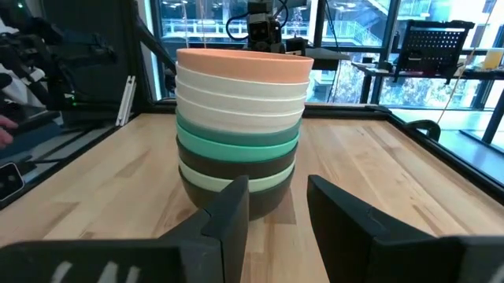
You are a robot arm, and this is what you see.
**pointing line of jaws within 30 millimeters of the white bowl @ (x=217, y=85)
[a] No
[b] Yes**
[a]

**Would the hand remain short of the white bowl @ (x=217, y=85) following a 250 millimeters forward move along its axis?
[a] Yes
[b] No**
[b]

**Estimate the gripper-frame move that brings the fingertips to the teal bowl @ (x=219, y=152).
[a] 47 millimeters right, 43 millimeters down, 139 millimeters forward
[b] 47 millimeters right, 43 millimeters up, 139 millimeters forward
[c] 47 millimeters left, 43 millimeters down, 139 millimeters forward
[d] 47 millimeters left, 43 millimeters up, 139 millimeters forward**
[c]

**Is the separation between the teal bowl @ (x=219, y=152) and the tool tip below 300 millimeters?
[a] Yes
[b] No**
[a]

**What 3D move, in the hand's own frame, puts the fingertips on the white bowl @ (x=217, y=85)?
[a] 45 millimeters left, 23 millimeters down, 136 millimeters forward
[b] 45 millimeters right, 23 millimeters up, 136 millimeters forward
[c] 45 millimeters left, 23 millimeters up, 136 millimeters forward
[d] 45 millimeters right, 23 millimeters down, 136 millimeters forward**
[c]

